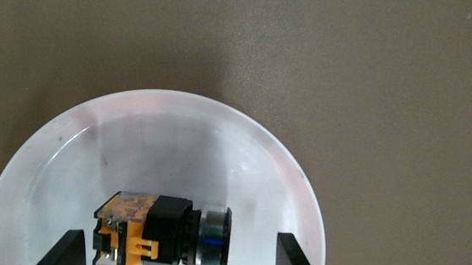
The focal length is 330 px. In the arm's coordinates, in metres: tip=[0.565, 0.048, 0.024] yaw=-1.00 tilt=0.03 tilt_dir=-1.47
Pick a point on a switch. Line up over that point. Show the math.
Switch: at (162, 236)
Where the gripper would land: (183, 240)
Gap right in the image: about -0.010 m
Gap up in the image: about 0.005 m
Image right, in the arm's axes = (cos(yaw), sin(yaw)) = (cos(-1.00), sin(-1.00)) = (0.540, -0.841)
Image up, in the arm's axes = (-sin(yaw), cos(yaw)) = (0.841, 0.540)
Move = gap right * image right + gap up * image up = -0.010 * (0.540, -0.841) + 0.005 * (0.841, 0.540) = (-0.001, 0.011) m
New position = tip + move = (0.565, 0.048) + (-0.001, 0.011) = (0.564, 0.059) m
Length of the move = sqrt((-0.001)^2 + 0.011^2) = 0.011 m
Lined up before moving (within 0.02 m)? 0.011 < 0.02, so yes
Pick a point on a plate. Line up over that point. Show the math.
Plate: at (170, 137)
Where the gripper would land: (183, 240)
Gap right in the image: about -0.007 m
Gap up in the image: about 0.048 m
Image right, in the arm's axes = (cos(yaw), sin(yaw)) = (cos(-1.00), sin(-1.00)) = (0.540, -0.841)
Image up, in the arm's axes = (-sin(yaw), cos(yaw)) = (0.841, 0.540)
Move = gap right * image right + gap up * image up = -0.007 * (0.540, -0.841) + 0.048 * (0.841, 0.540) = (0.037, 0.032) m
New position = tip + move = (0.565, 0.048) + (0.037, 0.032) = (0.602, 0.080) m
Length of the move = sqrt(0.037^2 + 0.032^2) = 0.049 m
Lined up before moving (within 0.02 m)? 0.049 >= 0.02, so no
